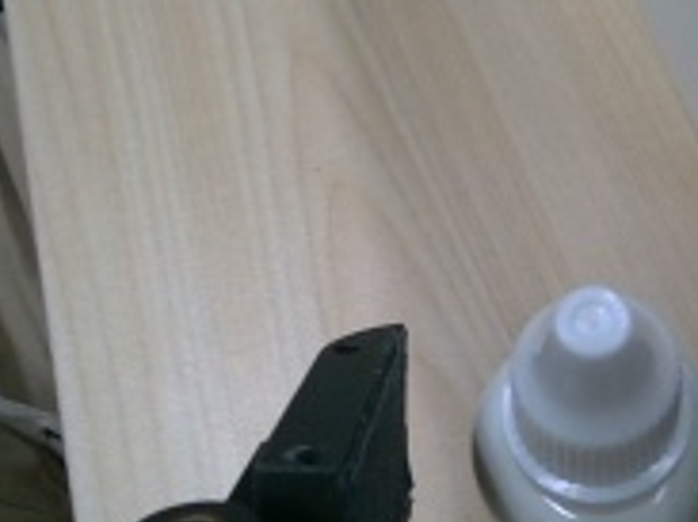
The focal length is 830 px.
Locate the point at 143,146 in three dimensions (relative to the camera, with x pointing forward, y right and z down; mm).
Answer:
(207, -47, -26)

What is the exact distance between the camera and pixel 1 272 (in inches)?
12.76

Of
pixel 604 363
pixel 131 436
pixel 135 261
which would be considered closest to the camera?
pixel 604 363

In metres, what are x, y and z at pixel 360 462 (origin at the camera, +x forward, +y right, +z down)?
(0.075, 0.001, 0.018)

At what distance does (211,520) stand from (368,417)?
0.062ft

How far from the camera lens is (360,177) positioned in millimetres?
187

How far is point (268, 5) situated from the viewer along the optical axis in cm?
21.8

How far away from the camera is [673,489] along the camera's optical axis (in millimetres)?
84

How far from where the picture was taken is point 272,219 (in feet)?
0.62

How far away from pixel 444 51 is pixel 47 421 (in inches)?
8.31

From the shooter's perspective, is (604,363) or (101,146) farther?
(101,146)

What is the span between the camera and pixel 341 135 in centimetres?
19.3

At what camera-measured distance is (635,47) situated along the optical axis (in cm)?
18.2

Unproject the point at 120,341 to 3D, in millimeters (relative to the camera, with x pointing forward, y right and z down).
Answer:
(184, -47, 17)

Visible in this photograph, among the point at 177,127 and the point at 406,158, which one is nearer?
the point at 406,158

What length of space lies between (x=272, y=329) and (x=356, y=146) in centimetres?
4.6

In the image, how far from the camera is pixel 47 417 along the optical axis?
322 mm

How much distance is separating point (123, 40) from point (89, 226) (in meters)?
0.05

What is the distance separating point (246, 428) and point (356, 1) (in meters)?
0.11

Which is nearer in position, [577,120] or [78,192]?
[577,120]

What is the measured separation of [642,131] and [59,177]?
0.13 metres

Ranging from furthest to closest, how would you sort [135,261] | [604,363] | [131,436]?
[135,261] > [131,436] > [604,363]

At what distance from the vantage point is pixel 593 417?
3.02 inches
